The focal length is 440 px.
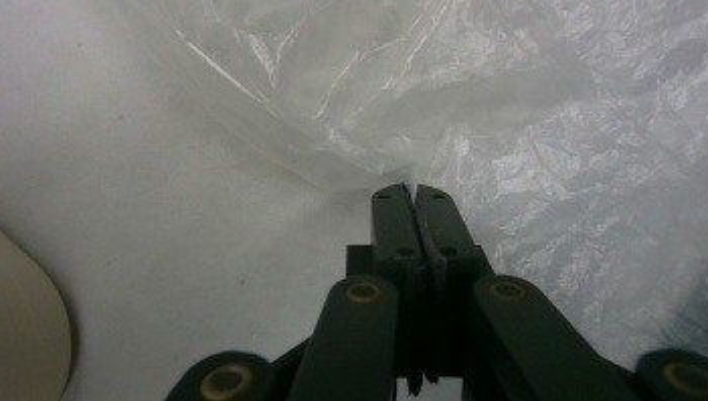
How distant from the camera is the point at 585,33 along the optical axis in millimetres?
114

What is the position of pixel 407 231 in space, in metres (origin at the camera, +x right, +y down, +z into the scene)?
(0.010, 0.006, 0.085)

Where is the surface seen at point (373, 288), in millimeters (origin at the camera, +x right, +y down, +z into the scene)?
(3, 14, 72)

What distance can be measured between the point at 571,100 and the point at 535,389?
90 millimetres

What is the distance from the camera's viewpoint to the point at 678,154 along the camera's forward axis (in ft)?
0.36

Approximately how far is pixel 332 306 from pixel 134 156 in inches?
3.24

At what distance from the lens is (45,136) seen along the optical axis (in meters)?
0.12

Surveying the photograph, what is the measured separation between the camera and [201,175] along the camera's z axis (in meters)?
0.12

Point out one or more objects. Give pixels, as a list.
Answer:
- thin film (348, 138)

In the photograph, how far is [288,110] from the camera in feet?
0.39

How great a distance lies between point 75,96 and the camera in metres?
0.12

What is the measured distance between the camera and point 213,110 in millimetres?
119

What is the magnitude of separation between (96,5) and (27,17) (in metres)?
0.02

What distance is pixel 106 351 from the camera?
4.61 inches

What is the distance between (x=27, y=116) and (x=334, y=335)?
0.382 ft
